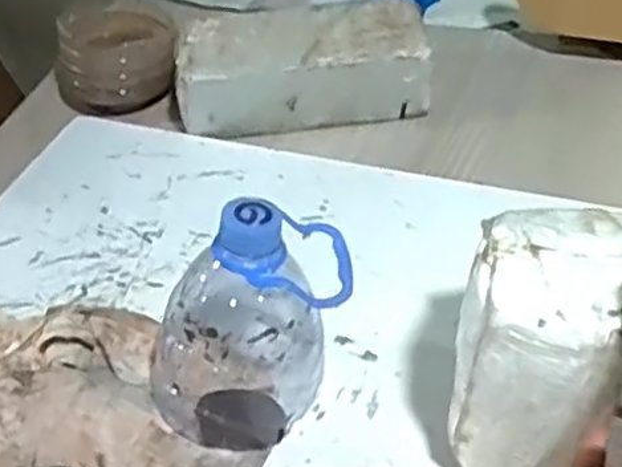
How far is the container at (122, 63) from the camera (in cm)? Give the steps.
Edge pixels: (56, 55), (174, 55)
True size ≈ 10.4 cm
Apparent size = 174 - 56 = 118 px
Focal length ≈ 830 px
Distance = focal length × true size / apparent size = 830 × 10.4 / 118 = 73.2 cm
